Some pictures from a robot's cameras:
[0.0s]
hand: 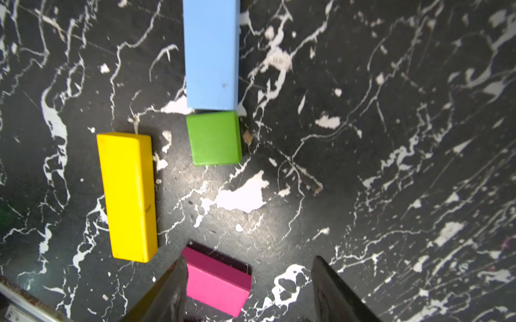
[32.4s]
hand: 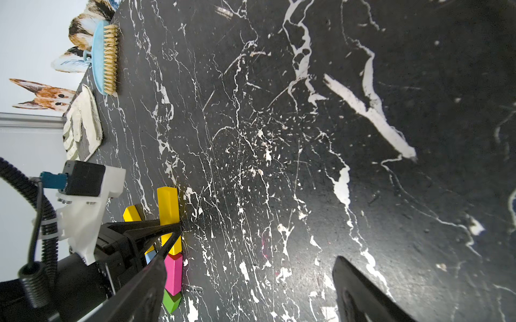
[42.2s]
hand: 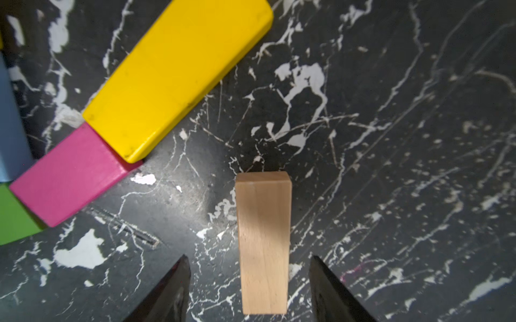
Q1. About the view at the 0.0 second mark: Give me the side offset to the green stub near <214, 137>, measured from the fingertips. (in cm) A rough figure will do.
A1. 2 left

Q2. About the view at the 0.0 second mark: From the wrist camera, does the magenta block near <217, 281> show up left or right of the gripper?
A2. left

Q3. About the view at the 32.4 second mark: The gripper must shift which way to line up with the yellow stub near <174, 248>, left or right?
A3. left

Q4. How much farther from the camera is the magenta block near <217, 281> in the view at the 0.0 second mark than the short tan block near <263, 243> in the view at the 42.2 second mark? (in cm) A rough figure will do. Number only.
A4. 3

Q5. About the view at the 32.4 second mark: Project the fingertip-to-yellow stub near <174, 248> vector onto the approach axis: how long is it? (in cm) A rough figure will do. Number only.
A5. 12

